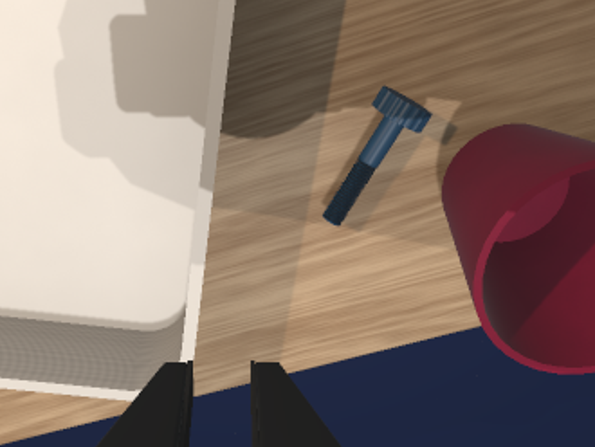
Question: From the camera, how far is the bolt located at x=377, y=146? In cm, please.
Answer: 28.5 centimetres.

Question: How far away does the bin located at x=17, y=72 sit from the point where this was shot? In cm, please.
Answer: 27.1 centimetres.

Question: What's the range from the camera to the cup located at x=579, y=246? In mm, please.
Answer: 300 millimetres.

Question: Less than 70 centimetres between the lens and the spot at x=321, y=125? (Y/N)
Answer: Y.

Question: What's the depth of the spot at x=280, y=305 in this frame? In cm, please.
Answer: 33.2 centimetres.

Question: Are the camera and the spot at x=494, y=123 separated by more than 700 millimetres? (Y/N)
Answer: N.

